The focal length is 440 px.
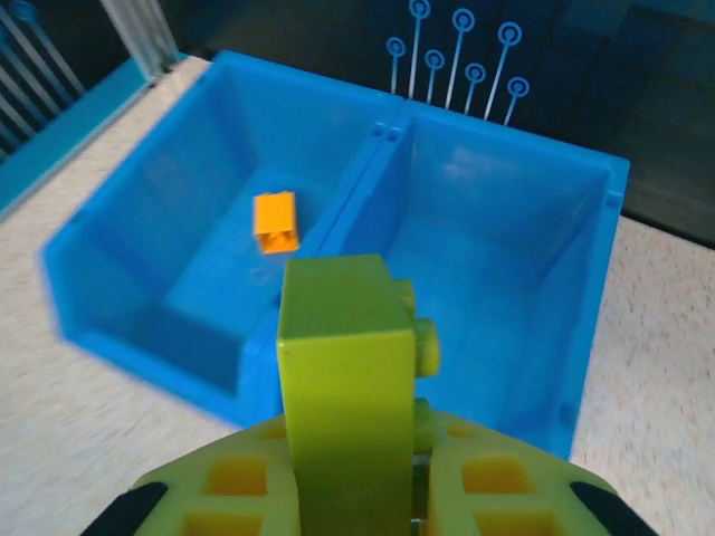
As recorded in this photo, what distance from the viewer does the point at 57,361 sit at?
0.341 metres

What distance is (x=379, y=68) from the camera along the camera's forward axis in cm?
40.7

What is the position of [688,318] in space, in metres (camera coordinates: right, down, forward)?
(0.260, 0.037, 0.342)

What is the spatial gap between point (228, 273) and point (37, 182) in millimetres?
263

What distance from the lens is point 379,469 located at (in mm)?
68

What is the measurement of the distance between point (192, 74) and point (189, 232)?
248 millimetres

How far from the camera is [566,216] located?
0.310 m

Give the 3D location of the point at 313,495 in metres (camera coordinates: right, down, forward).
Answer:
(-0.007, 0.032, 0.063)

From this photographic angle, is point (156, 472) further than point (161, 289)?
No

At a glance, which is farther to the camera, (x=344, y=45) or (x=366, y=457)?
(x=344, y=45)

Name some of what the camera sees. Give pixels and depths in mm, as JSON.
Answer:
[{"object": "green brick", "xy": [341, 381], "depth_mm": 61}]

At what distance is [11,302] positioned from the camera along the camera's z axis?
0.367 meters

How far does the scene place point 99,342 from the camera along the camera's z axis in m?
0.287

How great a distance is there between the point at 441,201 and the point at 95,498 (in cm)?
33.1

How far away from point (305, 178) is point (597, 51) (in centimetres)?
25.2

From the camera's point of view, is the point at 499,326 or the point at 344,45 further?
the point at 344,45

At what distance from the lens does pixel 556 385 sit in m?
0.215

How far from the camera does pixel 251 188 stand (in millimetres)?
413
